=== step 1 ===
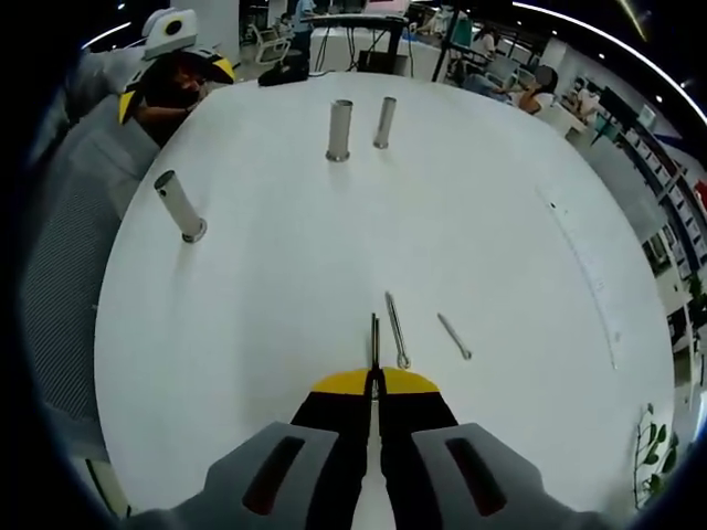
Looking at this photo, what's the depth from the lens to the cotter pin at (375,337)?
~14.5 centimeters.
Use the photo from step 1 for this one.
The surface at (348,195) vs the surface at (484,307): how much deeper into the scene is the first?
~3.7 centimeters.
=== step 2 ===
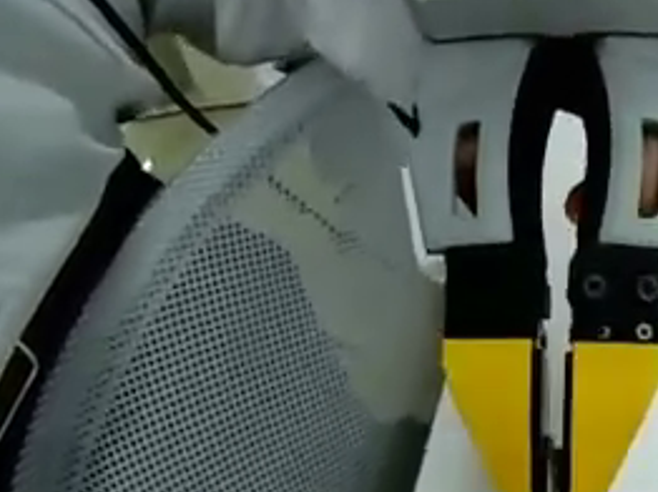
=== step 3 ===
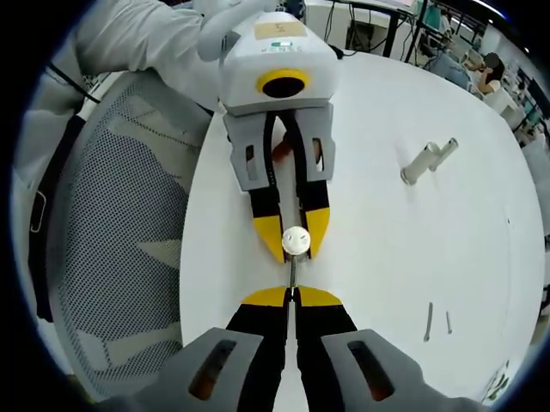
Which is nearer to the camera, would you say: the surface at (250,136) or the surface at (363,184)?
The surface at (250,136).
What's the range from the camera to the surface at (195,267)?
~17.7 centimeters.
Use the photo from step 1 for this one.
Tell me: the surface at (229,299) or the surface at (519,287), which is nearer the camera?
The surface at (229,299).
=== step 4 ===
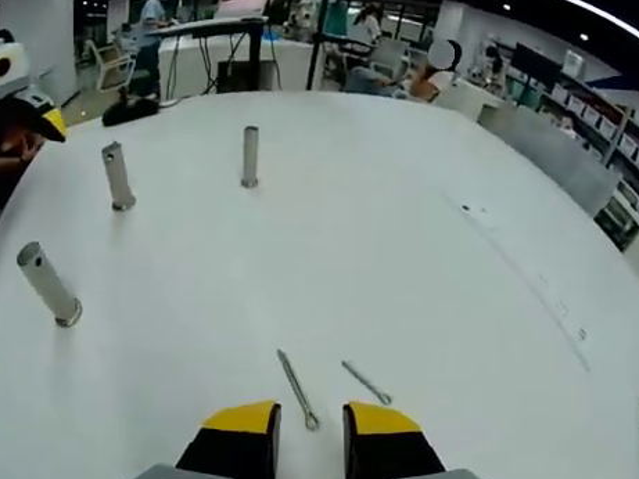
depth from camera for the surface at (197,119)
~42.7 centimeters.
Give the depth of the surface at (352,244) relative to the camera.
~25.5 centimeters.
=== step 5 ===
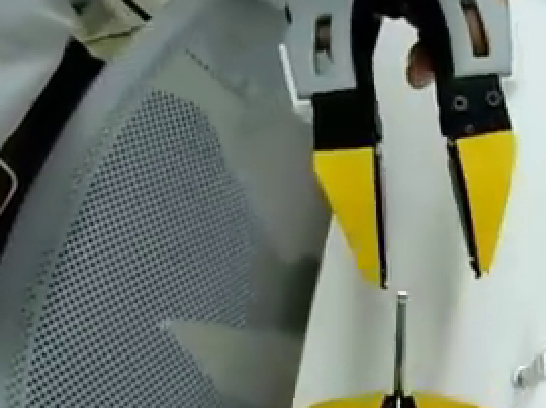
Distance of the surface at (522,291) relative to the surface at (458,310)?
~4.2 centimeters.
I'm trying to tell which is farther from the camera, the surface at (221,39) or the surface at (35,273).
The surface at (221,39).
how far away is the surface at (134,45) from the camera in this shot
~24.4 centimeters.
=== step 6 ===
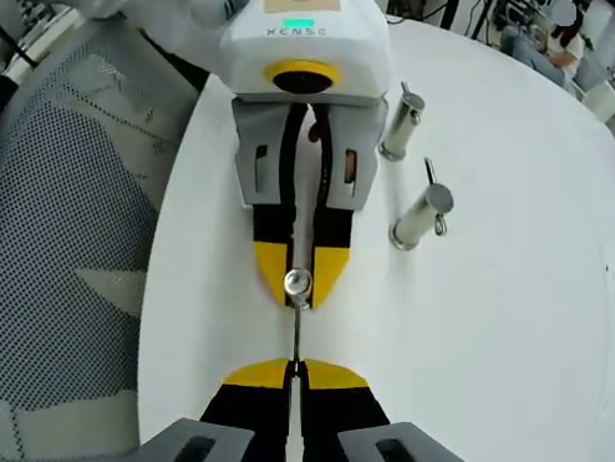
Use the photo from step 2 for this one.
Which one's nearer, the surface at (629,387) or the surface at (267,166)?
The surface at (629,387).
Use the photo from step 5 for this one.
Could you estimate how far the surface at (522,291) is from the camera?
~22.1 centimeters.
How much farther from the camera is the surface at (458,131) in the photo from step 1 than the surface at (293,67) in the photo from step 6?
23.7 centimeters.
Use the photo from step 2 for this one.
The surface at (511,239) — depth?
~11.5 centimeters.
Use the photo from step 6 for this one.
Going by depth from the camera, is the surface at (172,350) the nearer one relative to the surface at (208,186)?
Yes.
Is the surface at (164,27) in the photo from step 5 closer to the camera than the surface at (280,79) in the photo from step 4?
Yes.
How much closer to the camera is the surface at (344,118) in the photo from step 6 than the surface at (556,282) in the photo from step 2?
16.3 centimeters.
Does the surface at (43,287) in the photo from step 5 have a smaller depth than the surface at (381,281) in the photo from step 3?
No.
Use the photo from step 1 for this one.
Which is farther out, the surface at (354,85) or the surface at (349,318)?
The surface at (354,85).
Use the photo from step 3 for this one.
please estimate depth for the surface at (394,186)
~19.2 centimeters.
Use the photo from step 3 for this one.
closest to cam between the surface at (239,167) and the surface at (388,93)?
The surface at (239,167).
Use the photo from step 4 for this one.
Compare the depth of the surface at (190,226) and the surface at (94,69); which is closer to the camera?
The surface at (190,226).
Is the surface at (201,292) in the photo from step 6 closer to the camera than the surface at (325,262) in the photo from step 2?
Yes.
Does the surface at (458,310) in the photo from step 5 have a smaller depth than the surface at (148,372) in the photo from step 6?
No.
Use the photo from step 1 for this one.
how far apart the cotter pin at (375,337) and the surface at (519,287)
~14.3 centimeters.
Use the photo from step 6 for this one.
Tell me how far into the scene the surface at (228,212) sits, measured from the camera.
~20.2 centimeters.
